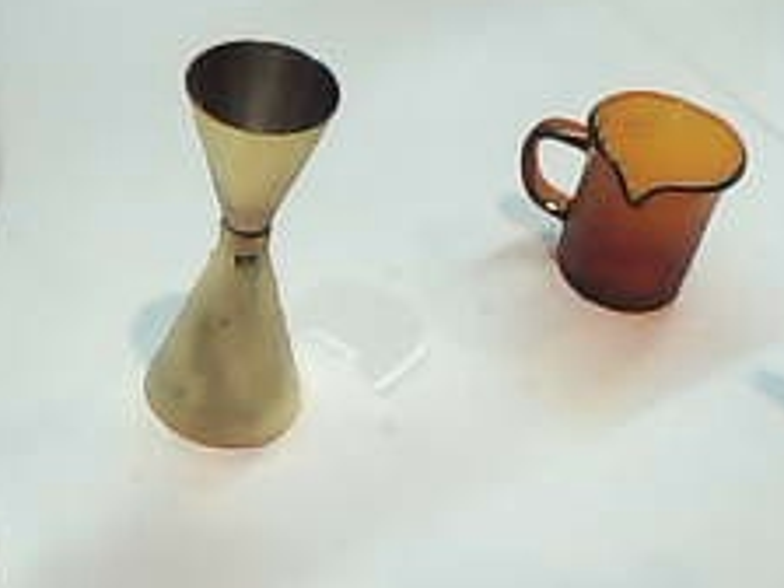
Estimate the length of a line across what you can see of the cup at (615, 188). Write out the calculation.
Physical size ≈ 7.8 cm
Opposite edges: (566, 277), (668, 94)
Apparent size = √((668 − 566)² + (277 − 94)²) = 210 px
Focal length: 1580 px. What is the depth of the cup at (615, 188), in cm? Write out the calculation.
Distance from the camera = focal length × physical size / apparent size = 1580 × 7.8 / 210 = 58.7 cm
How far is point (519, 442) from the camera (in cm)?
54.0
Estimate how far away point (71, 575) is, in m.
0.468
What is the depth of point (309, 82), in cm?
44.9
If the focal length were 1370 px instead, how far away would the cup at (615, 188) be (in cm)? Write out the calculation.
Distance from the camera = focal length × physical size / apparent size = 1370 × 7.8 / 210 = 50.9 cm
